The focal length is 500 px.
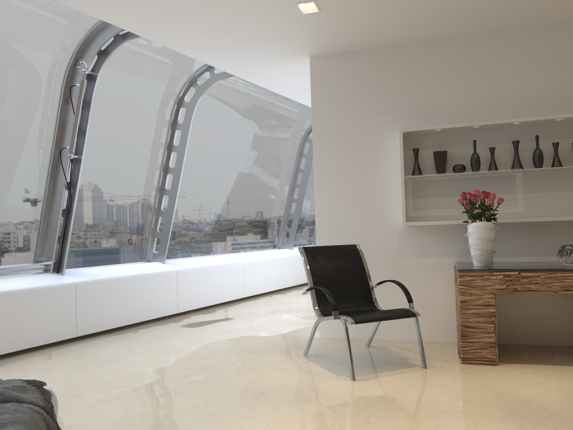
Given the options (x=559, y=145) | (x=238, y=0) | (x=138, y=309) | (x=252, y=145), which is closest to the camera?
(x=238, y=0)

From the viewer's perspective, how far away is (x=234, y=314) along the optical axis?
6.66 m

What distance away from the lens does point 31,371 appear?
13.6 feet

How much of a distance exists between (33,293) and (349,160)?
3.38 metres

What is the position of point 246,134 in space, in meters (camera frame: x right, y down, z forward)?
(-0.65, -1.30, 8.05)

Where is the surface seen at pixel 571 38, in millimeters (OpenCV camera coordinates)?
(2554, -1576, 4445)

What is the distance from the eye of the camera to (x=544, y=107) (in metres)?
4.50

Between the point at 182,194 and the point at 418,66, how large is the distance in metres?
3.77

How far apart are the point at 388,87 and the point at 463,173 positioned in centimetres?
113

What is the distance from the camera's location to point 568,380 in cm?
347

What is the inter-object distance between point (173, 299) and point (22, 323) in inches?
81.3

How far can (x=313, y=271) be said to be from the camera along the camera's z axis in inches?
172

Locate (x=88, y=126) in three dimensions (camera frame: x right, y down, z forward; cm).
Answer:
(-207, -92, 517)

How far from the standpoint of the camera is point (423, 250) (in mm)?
4793

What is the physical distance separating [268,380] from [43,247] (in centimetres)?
314

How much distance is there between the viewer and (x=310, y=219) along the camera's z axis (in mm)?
10714

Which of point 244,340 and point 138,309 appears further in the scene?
point 138,309

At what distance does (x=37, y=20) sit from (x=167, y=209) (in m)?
2.78

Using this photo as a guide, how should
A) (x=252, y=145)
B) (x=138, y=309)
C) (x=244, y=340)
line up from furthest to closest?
(x=252, y=145), (x=138, y=309), (x=244, y=340)

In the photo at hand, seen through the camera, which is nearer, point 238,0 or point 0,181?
point 238,0

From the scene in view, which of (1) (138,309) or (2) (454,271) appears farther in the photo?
(1) (138,309)

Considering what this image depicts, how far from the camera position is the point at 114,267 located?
6.03 m

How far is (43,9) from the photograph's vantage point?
450cm
